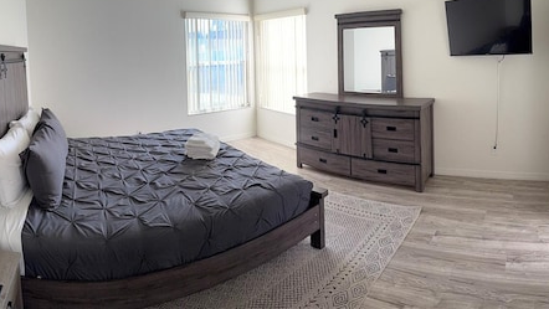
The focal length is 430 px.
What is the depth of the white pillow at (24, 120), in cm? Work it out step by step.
Opposite edges: (38, 109), (29, 136)
True size ~ 22.7 cm
Apparent size = sqrt((38 - 29)**2 + (136 - 109)**2) = 28 px
Depth = focal length * true size / apparent size = 430 * 22.7 / 28 = 348.6 cm
